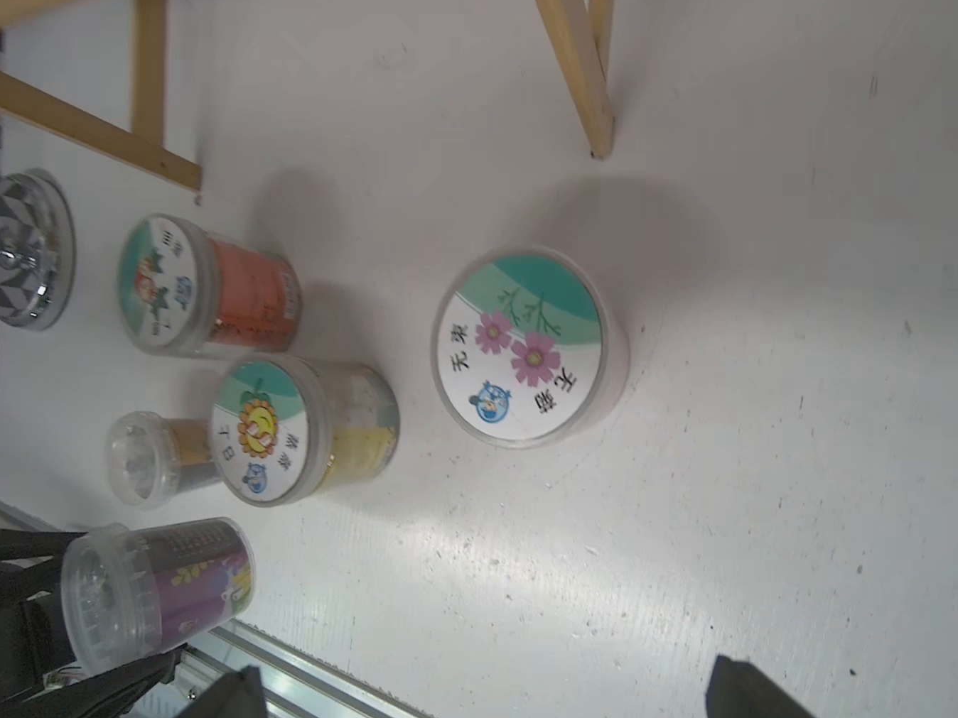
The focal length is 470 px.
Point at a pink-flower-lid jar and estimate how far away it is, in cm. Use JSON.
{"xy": [529, 339], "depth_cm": 20.1}
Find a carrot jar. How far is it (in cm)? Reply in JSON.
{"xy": [207, 295], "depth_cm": 28.9}
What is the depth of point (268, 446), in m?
0.263
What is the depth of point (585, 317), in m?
0.193
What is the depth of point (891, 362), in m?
0.220
